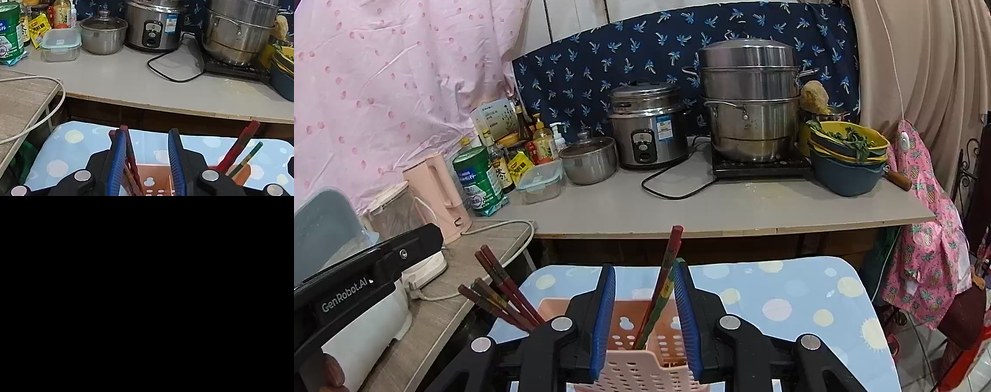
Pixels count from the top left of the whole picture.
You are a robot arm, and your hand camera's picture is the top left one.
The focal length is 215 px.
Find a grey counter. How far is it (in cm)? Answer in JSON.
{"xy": [181, 86], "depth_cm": 67.9}
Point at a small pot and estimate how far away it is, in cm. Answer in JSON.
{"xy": [104, 33], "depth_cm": 75.8}
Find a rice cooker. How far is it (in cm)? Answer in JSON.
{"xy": [154, 20], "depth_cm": 77.4}
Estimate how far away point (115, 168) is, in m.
0.088
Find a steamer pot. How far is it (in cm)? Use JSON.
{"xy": [241, 16], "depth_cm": 65.2}
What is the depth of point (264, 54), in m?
0.826
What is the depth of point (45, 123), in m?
0.622
